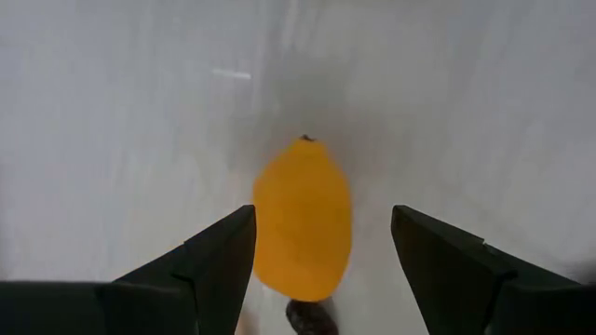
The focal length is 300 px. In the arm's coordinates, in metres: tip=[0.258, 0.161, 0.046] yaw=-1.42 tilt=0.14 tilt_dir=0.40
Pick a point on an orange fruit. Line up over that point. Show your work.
Orange fruit: pixel (303, 219)
Where the gripper would land: (327, 213)
Gap right in the image ≈ -0.009 m
Gap up in the image ≈ -0.001 m
Image right, in the arm's axes = (cos(yaw), sin(yaw)) = (cos(-1.42), sin(-1.42)) = (0.150, -0.989)
Image up, in the arm's axes = (-sin(yaw), cos(yaw)) = (0.989, 0.150)
Move = gap right × image right + gap up × image up = -0.009 × (0.150, -0.989) + (-0.001) × (0.989, 0.150) = (-0.002, 0.009) m
Goal = tip + move = (0.258, 0.161) + (-0.002, 0.009) = (0.256, 0.170) m
Distance to move = √((-0.002)² + 0.009²) = 0.009 m
Lined up to begin with (within 0.02 m)? 0.009 < 0.02, so yes
